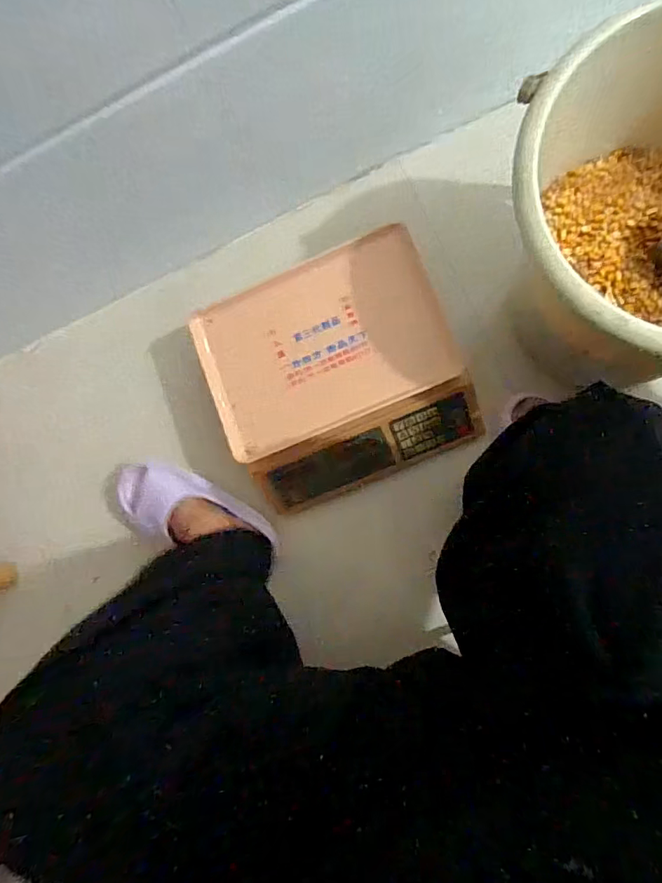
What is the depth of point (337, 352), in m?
0.651
